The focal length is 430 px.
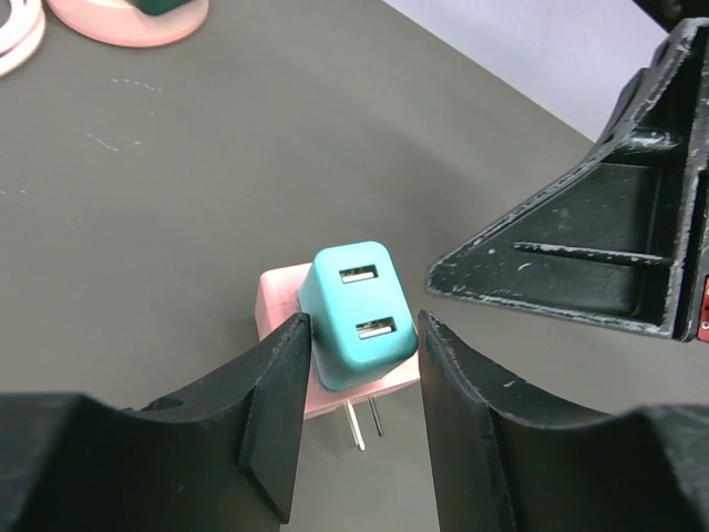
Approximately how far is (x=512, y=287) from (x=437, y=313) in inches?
3.99

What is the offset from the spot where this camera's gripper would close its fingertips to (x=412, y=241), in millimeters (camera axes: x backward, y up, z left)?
(-123, 35, -32)

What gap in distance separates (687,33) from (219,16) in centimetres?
28.5

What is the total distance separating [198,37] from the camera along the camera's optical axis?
293 mm

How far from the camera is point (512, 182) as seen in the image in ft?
1.035

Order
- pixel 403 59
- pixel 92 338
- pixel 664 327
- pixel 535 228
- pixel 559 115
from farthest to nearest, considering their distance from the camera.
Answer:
pixel 559 115, pixel 403 59, pixel 92 338, pixel 535 228, pixel 664 327

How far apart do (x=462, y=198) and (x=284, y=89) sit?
0.469ft

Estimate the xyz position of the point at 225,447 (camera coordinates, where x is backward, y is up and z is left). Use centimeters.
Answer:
(-6.2, -2.6, 1.9)

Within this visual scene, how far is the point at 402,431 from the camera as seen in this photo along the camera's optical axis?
0.223 m

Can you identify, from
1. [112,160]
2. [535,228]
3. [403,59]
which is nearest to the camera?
[535,228]

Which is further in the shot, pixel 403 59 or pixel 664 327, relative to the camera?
pixel 403 59

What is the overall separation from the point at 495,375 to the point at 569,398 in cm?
20.2

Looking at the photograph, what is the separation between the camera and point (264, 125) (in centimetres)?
27.7

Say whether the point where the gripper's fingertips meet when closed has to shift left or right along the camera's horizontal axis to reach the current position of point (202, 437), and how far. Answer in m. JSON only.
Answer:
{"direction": "left", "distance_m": 0.021}

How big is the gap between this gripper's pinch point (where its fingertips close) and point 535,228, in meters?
0.071

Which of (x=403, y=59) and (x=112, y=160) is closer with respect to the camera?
(x=112, y=160)

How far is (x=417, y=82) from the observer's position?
13.03 inches

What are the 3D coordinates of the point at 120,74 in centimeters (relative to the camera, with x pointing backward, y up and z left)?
(-26.5, 11.9, 14.8)

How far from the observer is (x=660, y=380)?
28.1cm

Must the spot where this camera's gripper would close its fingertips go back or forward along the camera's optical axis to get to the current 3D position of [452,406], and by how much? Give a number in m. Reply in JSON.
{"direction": "back", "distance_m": 0.061}

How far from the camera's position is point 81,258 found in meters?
0.216

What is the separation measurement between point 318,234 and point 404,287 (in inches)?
2.36

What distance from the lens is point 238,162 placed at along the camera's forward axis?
0.859 feet

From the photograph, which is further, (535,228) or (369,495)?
(369,495)

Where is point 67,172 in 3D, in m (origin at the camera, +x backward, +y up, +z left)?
(-0.231, 0.051, 0.158)

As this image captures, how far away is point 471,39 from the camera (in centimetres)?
37.0

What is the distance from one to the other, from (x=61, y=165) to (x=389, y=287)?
20.6 centimetres
